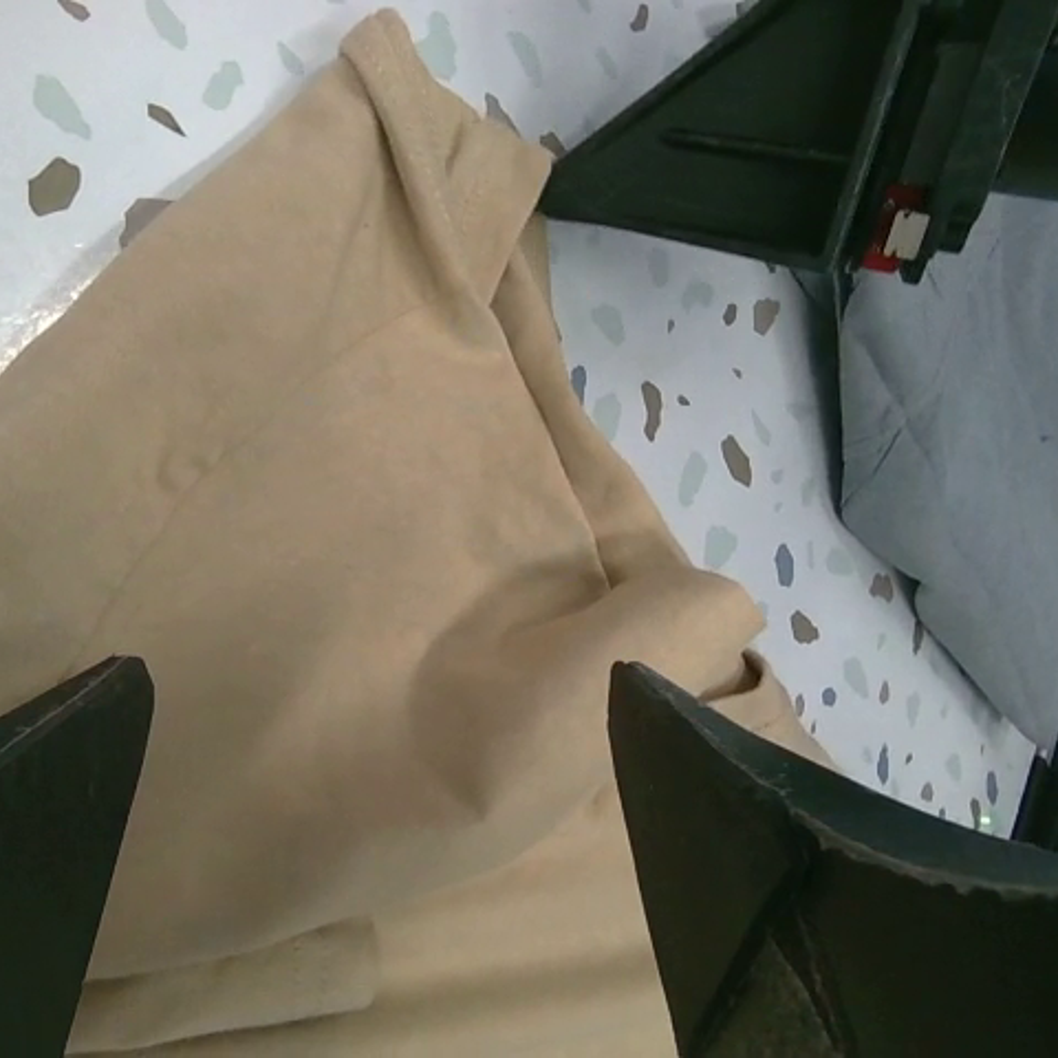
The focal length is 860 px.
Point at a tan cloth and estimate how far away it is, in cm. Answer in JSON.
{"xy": [294, 468], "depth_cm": 19.1}
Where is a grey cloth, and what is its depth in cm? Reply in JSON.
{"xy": [975, 369], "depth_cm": 38.4}
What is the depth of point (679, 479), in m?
0.285
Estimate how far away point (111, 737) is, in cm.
12.8
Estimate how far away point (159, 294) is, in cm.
16.9
